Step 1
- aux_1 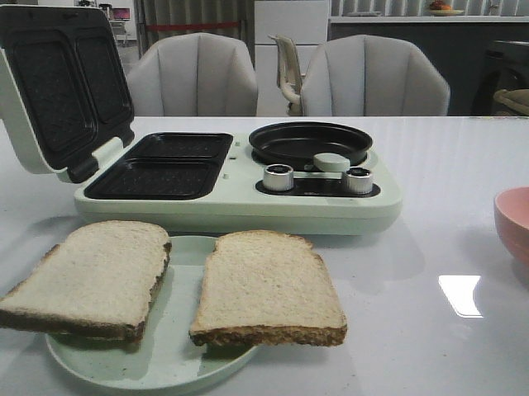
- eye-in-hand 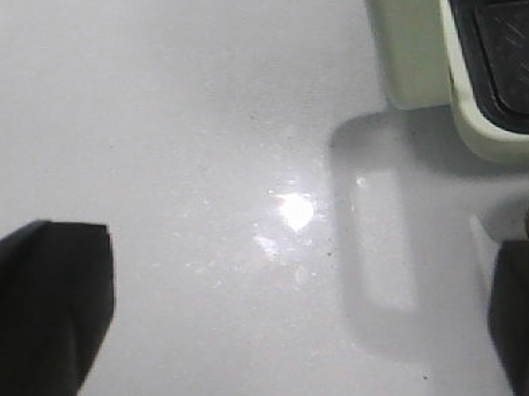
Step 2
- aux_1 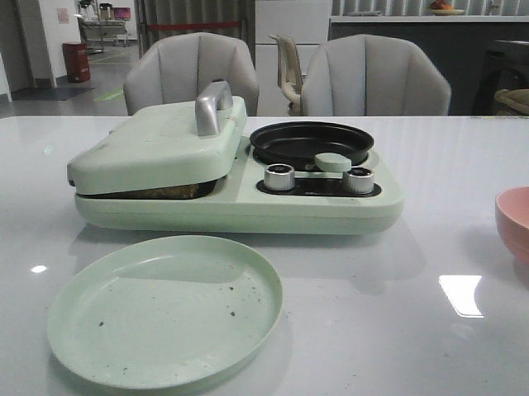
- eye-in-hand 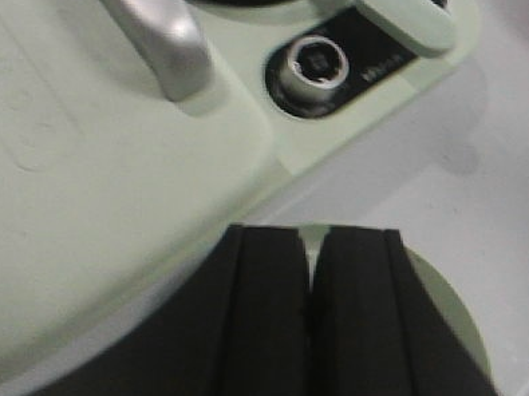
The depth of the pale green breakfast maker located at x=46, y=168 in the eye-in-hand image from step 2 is 27 cm.
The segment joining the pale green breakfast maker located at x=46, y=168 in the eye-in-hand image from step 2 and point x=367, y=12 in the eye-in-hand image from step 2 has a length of 19 cm.
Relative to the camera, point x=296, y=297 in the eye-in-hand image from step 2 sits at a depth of 10 cm.
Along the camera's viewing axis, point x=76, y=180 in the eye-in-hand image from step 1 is 45 cm out.
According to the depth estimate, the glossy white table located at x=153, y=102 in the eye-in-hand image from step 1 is 48 cm from the camera.
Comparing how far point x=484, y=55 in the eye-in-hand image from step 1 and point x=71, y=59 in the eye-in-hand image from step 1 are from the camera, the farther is point x=71, y=59 in the eye-in-hand image from step 1.
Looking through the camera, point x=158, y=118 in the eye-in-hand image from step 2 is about 28 cm away.
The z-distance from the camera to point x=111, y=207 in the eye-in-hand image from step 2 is 27 cm.
